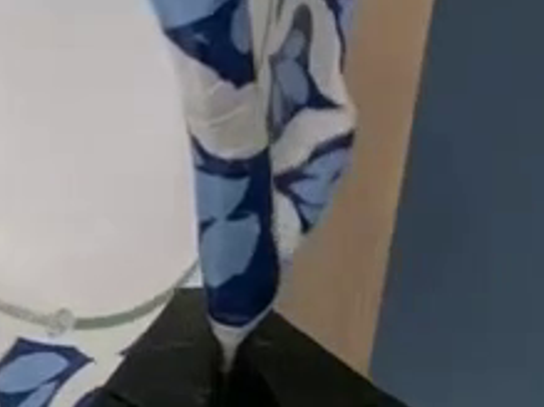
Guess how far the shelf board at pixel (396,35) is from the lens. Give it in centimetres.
18.5 centimetres.

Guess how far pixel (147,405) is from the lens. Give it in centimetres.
7.0 centimetres.

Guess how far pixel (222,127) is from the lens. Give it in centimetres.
8.1 centimetres.

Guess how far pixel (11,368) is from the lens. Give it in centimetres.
15.8 centimetres.

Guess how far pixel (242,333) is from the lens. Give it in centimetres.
8.9 centimetres.

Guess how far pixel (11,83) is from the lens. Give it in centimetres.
15.7 centimetres.

